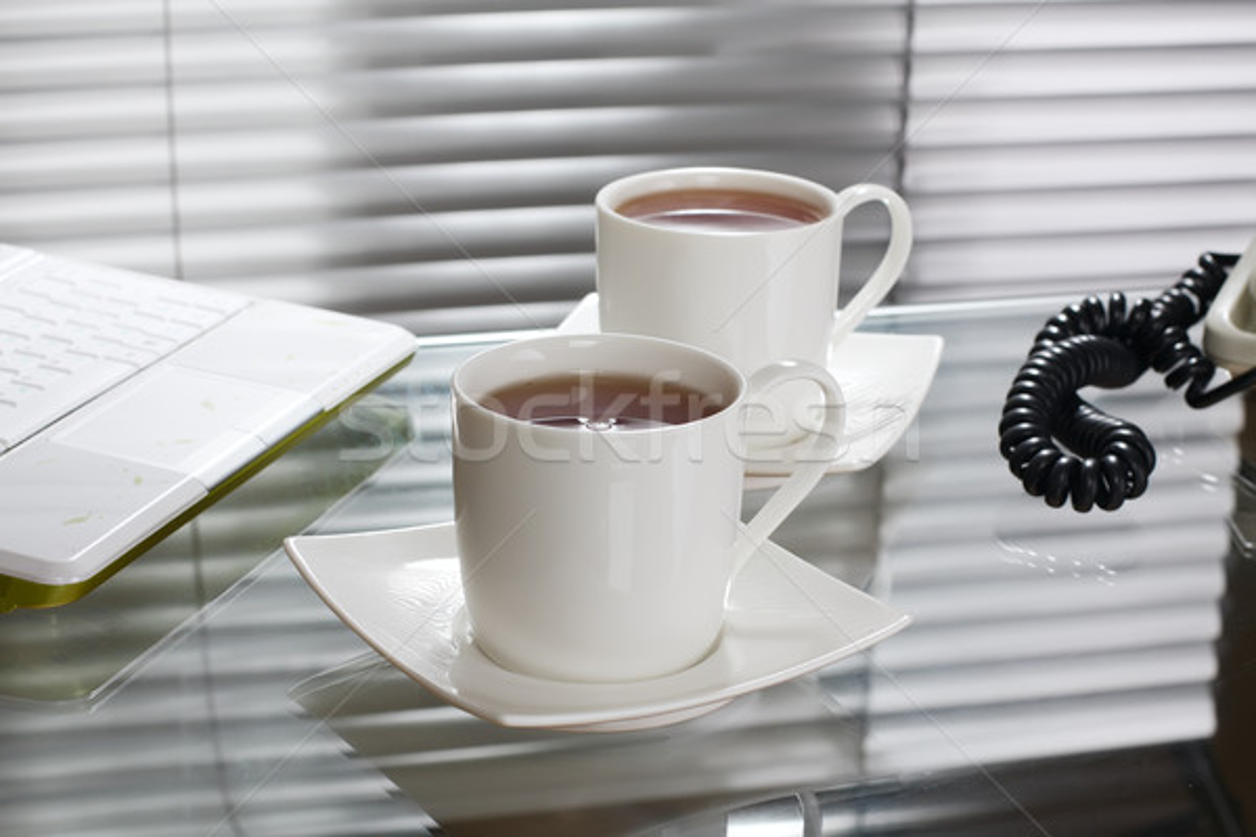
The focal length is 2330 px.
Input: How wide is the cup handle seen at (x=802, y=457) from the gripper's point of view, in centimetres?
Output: 3.0 centimetres
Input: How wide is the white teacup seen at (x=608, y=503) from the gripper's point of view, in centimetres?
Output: 8.8 centimetres
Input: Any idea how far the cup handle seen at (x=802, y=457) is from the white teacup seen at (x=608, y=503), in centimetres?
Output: 8.6 centimetres
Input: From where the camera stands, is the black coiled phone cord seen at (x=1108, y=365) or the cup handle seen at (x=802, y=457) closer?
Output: the cup handle
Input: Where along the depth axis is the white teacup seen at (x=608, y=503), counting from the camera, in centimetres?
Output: 60.2 centimetres
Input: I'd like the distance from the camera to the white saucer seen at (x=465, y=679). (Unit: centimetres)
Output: 61.9 centimetres
